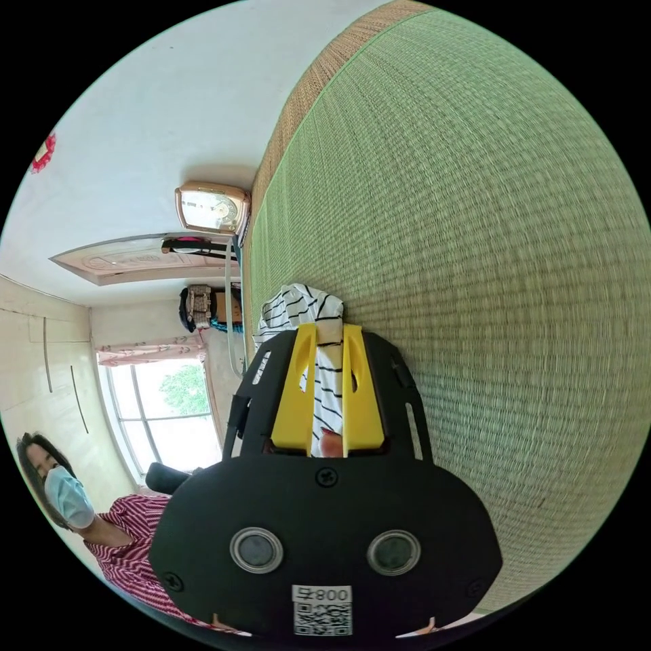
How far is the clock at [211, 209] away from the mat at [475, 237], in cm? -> 93.6 centimetres
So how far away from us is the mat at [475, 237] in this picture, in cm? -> 7.1 centimetres
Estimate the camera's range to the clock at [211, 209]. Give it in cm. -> 63.2 centimetres
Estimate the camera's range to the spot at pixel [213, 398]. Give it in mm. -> 2290 millimetres
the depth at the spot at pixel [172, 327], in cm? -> 200.5 centimetres
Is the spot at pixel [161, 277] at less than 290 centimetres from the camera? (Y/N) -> Y
